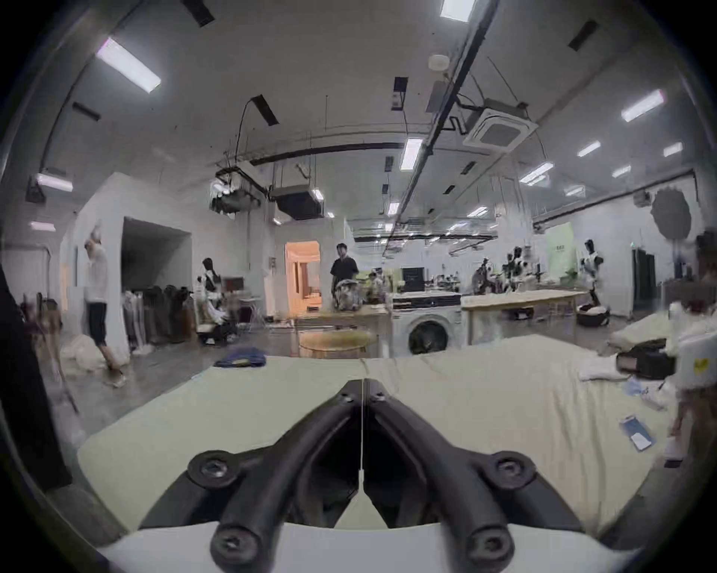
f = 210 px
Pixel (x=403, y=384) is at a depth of 0.79 m.
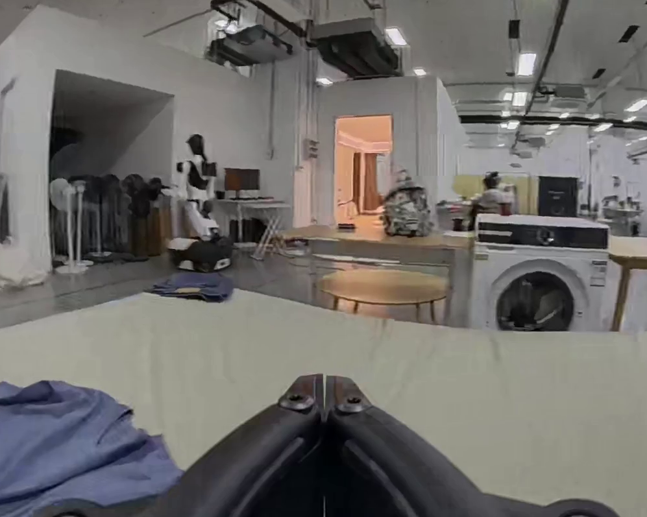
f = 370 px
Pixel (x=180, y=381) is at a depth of 0.68 m.
